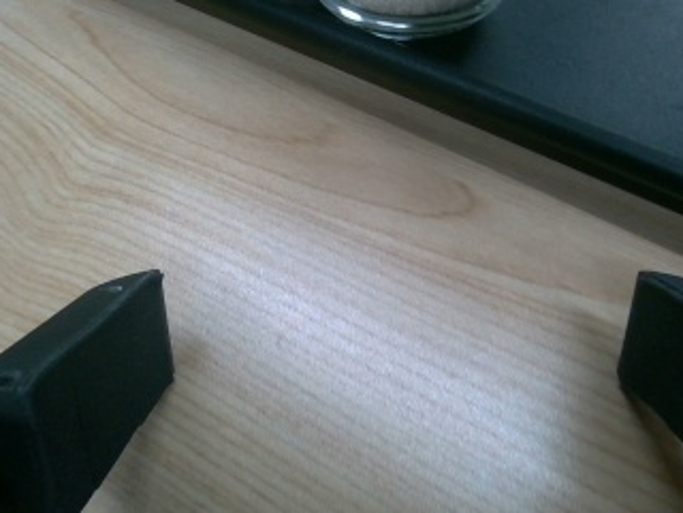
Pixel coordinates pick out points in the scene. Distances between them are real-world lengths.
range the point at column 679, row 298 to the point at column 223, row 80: 5 in.
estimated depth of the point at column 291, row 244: 4 in.
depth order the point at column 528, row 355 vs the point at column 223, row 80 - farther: The point at column 223, row 80.
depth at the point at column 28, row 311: 4 in.
